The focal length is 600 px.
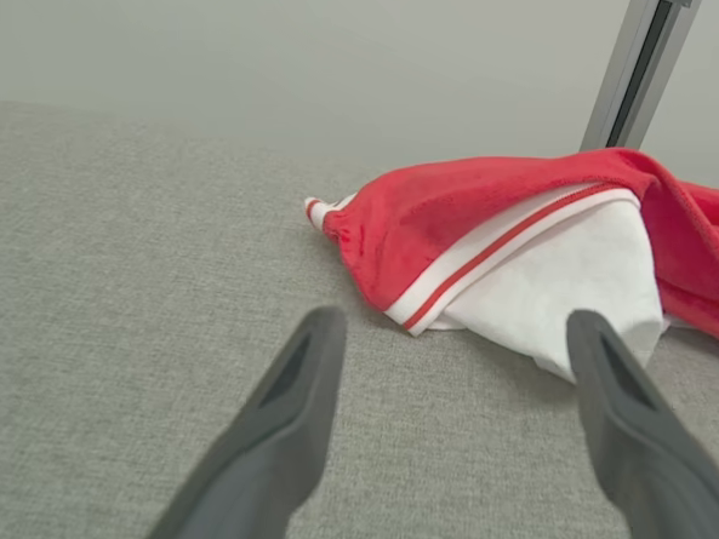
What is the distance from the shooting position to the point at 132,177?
0.341 metres

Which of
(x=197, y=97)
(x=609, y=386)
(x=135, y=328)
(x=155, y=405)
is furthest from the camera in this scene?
(x=197, y=97)

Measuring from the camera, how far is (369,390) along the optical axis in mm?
215

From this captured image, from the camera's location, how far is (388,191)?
0.912ft

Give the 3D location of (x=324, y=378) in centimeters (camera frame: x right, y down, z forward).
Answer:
(-0.5, 1.6, 9.0)

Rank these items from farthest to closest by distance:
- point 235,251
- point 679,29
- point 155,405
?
point 679,29
point 235,251
point 155,405

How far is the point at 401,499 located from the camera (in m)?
0.180

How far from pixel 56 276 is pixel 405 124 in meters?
0.486

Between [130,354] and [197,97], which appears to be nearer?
[130,354]

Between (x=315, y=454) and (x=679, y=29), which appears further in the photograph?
(x=679, y=29)

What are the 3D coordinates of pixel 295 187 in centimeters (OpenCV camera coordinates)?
(-3.4, -4.6, 34.7)

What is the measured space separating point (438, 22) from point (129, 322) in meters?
0.498

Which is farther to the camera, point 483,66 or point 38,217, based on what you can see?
point 483,66

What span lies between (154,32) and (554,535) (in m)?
0.658

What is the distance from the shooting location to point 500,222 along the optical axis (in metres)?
0.224

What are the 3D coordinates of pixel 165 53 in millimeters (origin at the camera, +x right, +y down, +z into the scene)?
(-202, -230, 684)

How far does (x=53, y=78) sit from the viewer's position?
71.9 cm

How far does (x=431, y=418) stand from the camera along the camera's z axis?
0.206m

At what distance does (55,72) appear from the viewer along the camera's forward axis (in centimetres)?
71.6

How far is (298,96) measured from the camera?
0.685 m

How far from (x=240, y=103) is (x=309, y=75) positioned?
0.286ft

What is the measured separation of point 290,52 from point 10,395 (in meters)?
0.530

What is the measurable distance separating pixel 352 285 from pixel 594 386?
18.9 centimetres
